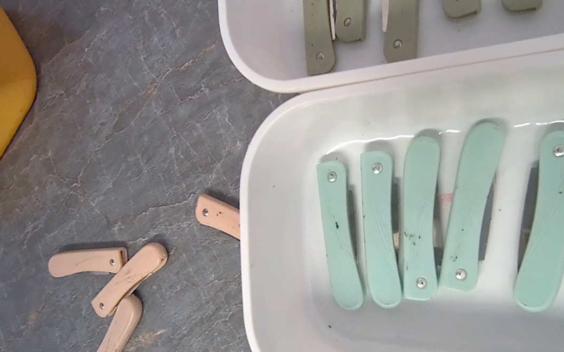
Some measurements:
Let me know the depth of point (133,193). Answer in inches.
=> It's about 13.9 in away.
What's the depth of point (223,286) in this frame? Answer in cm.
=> Looks like 29.8 cm.
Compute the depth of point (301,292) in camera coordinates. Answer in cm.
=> 25.3 cm.
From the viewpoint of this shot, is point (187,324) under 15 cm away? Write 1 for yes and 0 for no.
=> 0
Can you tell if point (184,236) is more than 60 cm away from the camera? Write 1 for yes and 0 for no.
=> 0
